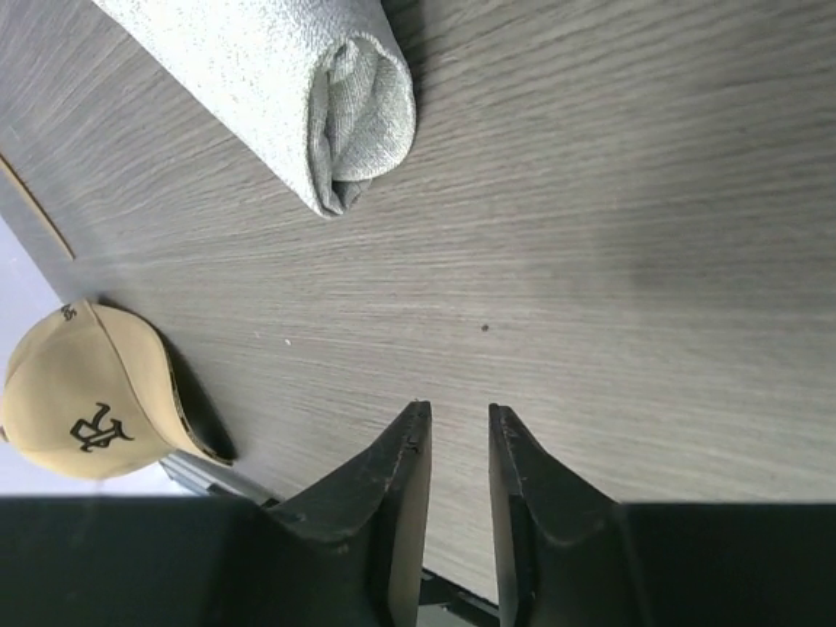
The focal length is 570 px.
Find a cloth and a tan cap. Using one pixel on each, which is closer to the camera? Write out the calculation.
Cloth: pixel (306, 79), depth: about 12.9 cm
Tan cap: pixel (92, 410), depth: about 48.9 cm
Compare the depths: 12.9 < 48.9
Closer: cloth
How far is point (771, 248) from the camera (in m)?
0.126
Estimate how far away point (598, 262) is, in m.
0.157
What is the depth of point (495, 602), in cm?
33.1
